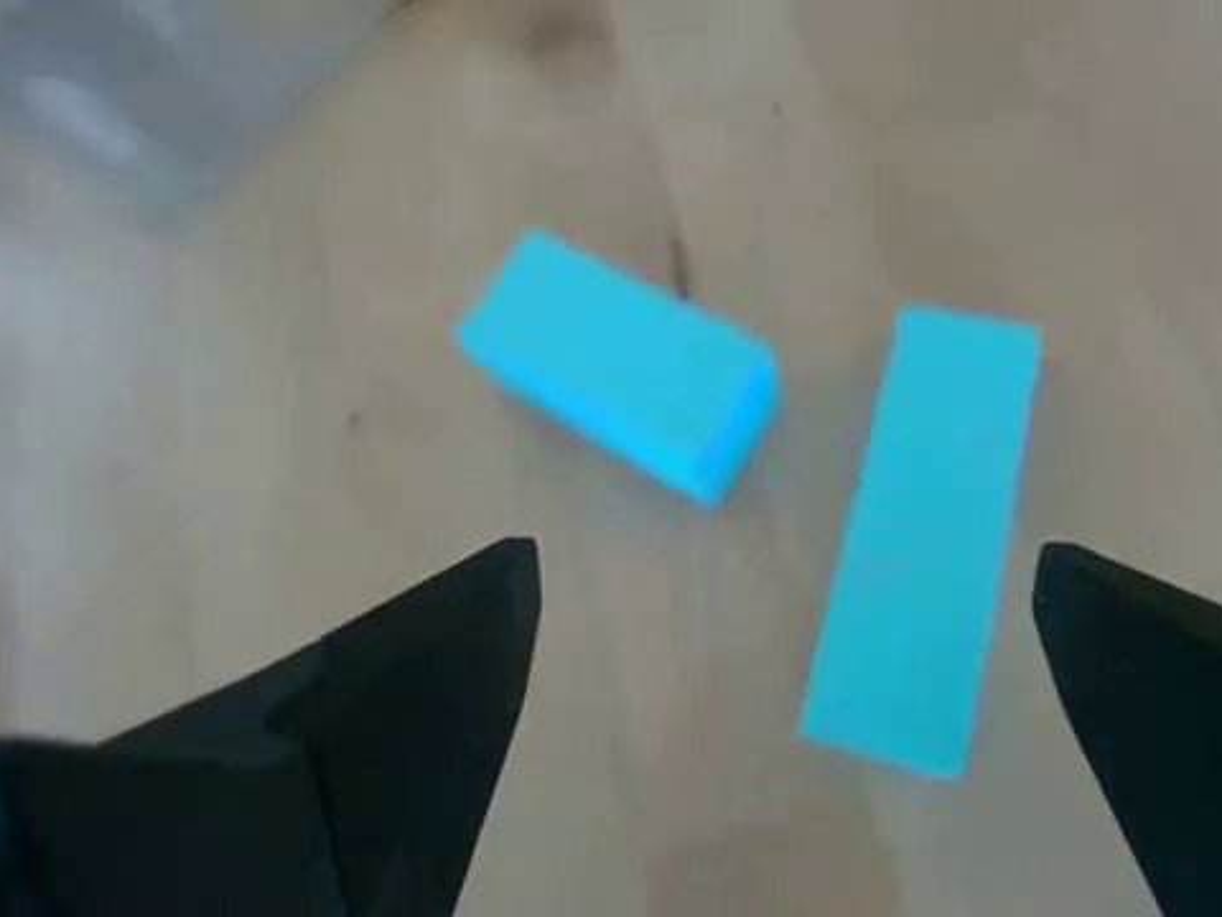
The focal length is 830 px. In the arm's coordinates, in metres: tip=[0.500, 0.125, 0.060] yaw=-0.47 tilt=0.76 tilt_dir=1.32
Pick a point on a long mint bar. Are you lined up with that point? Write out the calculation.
Long mint bar: pixel (927, 538)
Going straight down, the gripper lands at: (817, 657)
Error right in the image ≈ 0.023 m
Error up in the image ≈ 0.023 m
Image right, in the arm's axes = (cos(yaw), sin(yaw)) = (cos(-0.47), sin(-0.47)) = (0.892, -0.453)
Image up, in the arm's axes = (-sin(yaw), cos(yaw)) = (0.453, 0.892)
Move = error right * image right + error up * image up = 0.023 * (0.892, -0.453) + 0.023 * (0.453, 0.892) = (0.031, 0.010) m
Target = tip + move = (0.500, 0.125) + (0.031, 0.010) = (0.531, 0.135) m
Length of the move = sqrt(0.031^2 + 0.010^2) = 0.033 m
Lined up (within 0.02 m)? 0.033 >= 0.02, so no
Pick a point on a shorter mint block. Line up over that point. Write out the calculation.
Shorter mint block: pixel (619, 365)
Going straight down, the gripper lands at: (817, 657)
Error right in the image ≈ -0.038 m
Error up in the image ≈ 0.060 m
Image right, in the arm's axes = (cos(yaw), sin(yaw)) = (cos(-0.47), sin(-0.47)) = (0.892, -0.453)
Image up, in the arm's axes = (-sin(yaw), cos(yaw)) = (0.453, 0.892)
Move = error right * image right + error up * image up = -0.038 * (0.892, -0.453) + 0.060 * (0.453, 0.892) = (-0.007, 0.071) m
Target = tip + move = (0.500, 0.125) + (-0.007, 0.071) = (0.493, 0.196) m
Length of the move = sqrt((-0.007)^2 + 0.071^2) = 0.071 m
Lined up before moving (within 0.02 m)? 0.071 >= 0.02, so no
